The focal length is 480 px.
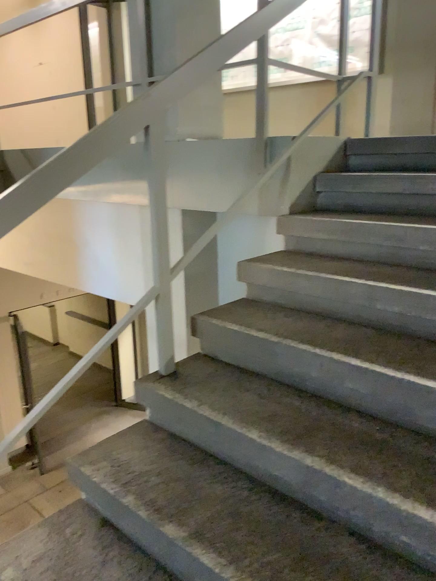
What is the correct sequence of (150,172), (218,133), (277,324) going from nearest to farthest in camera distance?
(150,172) → (277,324) → (218,133)

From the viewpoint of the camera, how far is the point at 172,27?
100 inches

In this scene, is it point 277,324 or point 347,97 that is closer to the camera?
point 277,324

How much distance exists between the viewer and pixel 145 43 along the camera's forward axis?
8.52ft

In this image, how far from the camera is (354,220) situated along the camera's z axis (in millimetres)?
1953

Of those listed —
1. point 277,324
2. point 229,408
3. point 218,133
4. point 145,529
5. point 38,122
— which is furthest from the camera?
point 38,122

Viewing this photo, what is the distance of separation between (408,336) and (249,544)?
0.81 meters

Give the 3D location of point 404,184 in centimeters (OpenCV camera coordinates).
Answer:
(83, -44, 213)

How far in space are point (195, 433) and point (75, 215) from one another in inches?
112

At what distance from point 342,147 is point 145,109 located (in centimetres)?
127

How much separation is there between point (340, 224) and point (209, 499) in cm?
116

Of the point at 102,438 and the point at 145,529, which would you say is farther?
the point at 102,438

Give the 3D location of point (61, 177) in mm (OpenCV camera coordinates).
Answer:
(-417, -287, 1291)

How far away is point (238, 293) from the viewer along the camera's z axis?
300 cm

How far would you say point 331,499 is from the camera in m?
1.20

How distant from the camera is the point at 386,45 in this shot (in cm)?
244

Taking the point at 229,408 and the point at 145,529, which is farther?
the point at 229,408

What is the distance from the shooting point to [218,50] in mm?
1661

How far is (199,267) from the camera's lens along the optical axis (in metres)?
2.92

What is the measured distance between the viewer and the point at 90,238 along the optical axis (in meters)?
3.93

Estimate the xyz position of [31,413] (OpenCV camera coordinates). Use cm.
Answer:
(-53, 37, 138)

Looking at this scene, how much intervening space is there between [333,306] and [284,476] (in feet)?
2.22

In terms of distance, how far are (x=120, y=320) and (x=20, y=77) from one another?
2.88 metres
